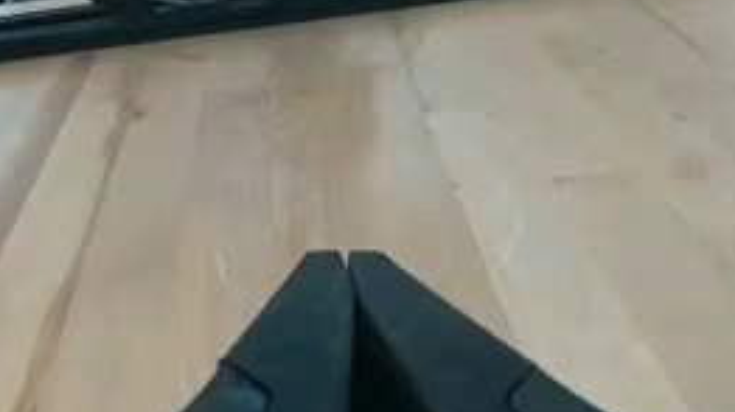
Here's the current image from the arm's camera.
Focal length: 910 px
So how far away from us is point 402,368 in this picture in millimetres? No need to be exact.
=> Somewhere near 78 millimetres.
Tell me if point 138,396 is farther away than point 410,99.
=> no
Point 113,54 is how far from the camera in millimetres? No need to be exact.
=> The depth is 700 millimetres.
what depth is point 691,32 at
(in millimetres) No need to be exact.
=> Around 624 millimetres.
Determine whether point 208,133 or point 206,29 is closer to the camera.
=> Looks like point 208,133.
